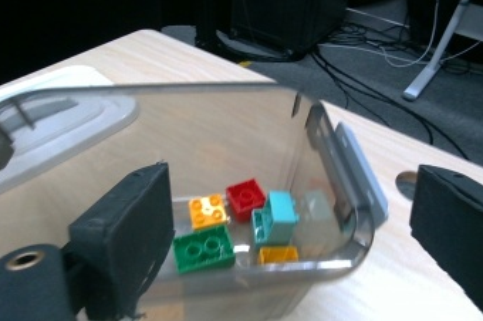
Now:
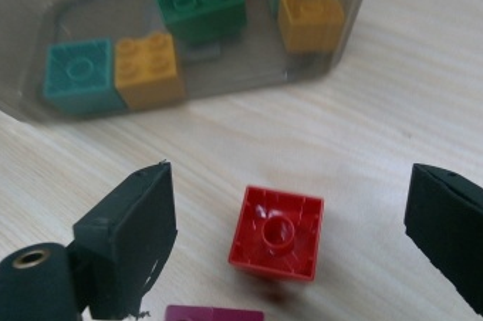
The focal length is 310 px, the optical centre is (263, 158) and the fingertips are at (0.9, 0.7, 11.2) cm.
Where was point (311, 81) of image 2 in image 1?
[277, 319]
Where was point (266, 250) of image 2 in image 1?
out of view
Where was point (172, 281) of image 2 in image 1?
out of view
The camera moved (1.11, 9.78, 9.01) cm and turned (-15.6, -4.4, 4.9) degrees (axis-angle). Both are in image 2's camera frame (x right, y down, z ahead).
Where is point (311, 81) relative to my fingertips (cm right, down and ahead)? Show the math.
In image 1: (277, 319)
Lens distortion: small
Without the rotation = (277, 319) rotated by (15.6, 4.4, -4.9) degrees = (308, 221)
Disparity in y = 221 - 81 = 140 px
Pixels from centre = 221 - 158 = 63 px
Depth = (focal length · move down - pixels from centre · move ahead) / disparity = (310 · 9.78 - 63 · 9.01) / 140 = (3031.8 - 567.63) / 140 = 2464.17 / 140 = 17.6 cm
Right of the camera = (x - centre x) · depth / focal length = (311 - 263) · 17.6 / 310 = 2.7 cm
Down from the camera = (y - centre y) · depth / focal length = (81 - 158) · 17.6 / 310 = -4.4 cm
Offset = (right, down, depth) - fingertips = (2.7, -4.4, 17.6) - (0.9, 0.7, 11.2) = (1.8, -5.1, 6.4) cm
Would closing now pinch that exact spot? no
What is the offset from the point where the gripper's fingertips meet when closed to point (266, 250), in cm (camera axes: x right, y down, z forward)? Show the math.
In image 1: out of view, so can't triangulate
Depth ≈ 12.2 cm
Right of the camera = (x - centre x) · depth / focal length = (266 - 263) · 12.2 / 310 = 0.1 cm
Down from the camera = (y - centre y) · depth / focal length = (250 - 158) · 12.2 / 310 = 3.6 cm
Offset = (right, down, depth) - fingertips = (0.1, 3.6, 12.2) - (0.9, 0.7, 11.2) = (-0.8, 2.9, 1.0) cm
Would closing now pinch that exact spot? no
